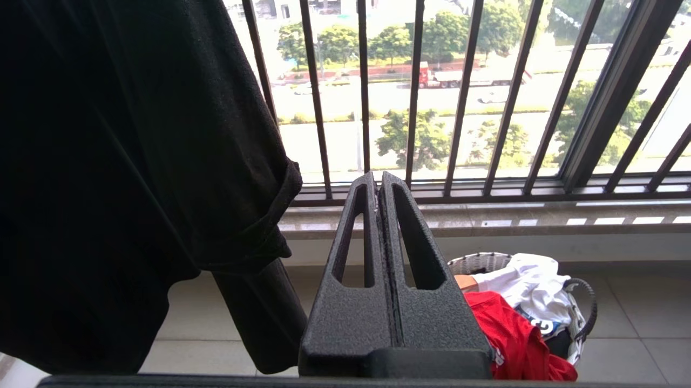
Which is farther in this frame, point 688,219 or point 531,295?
point 688,219

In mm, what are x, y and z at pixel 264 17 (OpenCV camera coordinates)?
(-182, -412, 792)

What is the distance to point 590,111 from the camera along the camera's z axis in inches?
37.99

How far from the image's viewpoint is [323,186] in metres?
1.167

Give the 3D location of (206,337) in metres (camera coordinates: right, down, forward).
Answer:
(-0.468, 0.471, 1.185)

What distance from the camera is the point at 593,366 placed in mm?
1025

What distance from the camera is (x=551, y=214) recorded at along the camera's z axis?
3.611 ft

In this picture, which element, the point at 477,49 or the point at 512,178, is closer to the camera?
the point at 477,49

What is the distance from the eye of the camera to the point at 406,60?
85.2 cm

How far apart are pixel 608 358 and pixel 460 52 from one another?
0.997m

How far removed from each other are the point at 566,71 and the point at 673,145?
18.41 inches

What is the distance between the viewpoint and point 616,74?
0.866 m

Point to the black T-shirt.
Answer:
[124, 161]

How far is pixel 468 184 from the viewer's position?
1129mm

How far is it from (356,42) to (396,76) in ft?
0.438

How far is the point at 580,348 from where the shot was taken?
2.431ft

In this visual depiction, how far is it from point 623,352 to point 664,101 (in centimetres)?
73.3
